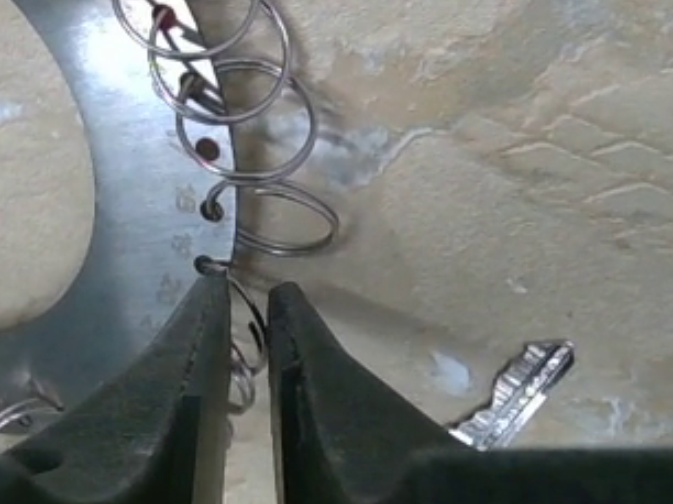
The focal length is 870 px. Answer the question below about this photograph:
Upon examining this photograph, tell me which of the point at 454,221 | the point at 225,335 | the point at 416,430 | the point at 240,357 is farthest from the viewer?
the point at 240,357

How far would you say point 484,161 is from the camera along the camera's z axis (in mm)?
142

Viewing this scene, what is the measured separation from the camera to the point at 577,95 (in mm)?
134

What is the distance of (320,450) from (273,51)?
8.1 centimetres

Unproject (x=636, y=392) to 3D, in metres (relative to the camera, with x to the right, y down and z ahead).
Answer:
(0.051, 0.024, 0.155)

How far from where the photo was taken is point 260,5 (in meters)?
0.138

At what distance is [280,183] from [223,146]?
0.012 metres

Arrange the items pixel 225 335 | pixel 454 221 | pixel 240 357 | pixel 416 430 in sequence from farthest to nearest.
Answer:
pixel 240 357
pixel 454 221
pixel 225 335
pixel 416 430

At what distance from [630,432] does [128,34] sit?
11.1cm

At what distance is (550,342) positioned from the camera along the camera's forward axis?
154mm

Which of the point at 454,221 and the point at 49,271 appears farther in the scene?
the point at 49,271

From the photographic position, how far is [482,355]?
15.8 centimetres

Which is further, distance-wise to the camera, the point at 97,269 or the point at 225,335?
the point at 97,269

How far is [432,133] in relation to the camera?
14.2 centimetres

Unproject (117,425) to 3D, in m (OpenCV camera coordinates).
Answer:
(-0.022, 0.017, 0.085)

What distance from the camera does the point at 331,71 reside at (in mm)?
141

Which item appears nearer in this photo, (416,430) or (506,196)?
(416,430)

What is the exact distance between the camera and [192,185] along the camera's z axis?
5.94 inches

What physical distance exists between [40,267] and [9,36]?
47 mm

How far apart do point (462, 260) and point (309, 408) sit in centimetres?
6.6

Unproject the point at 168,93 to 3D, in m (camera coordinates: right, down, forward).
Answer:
(-0.029, -0.027, 0.144)

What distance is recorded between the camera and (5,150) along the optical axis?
6.34 inches

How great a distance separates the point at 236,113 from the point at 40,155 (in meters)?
0.042
